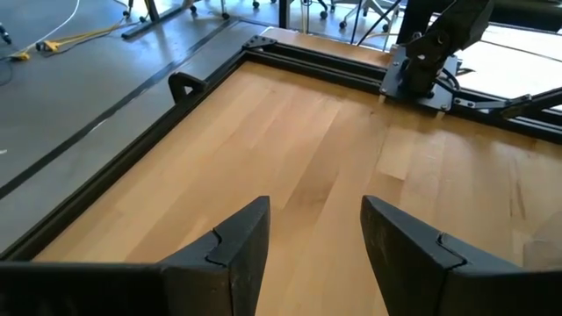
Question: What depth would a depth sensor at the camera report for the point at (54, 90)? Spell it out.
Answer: Two thousand one hundred thirty-six millimetres.

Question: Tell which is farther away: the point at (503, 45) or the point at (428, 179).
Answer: The point at (503, 45).

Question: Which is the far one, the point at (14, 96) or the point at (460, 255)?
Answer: The point at (14, 96).

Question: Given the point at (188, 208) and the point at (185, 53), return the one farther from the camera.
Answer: The point at (185, 53).

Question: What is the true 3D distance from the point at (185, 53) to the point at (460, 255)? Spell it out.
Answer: Two thousand eight hundred thirty-three millimetres.

